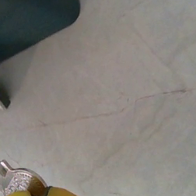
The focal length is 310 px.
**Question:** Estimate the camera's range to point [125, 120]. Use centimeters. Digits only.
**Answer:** 19.1

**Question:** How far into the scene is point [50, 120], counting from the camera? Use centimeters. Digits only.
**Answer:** 21.7

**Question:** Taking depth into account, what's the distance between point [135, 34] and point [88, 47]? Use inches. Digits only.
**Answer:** 1.3

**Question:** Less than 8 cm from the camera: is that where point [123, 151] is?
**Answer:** no

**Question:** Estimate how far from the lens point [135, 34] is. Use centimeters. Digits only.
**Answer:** 19.0

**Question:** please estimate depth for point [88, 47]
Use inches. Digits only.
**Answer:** 8.1

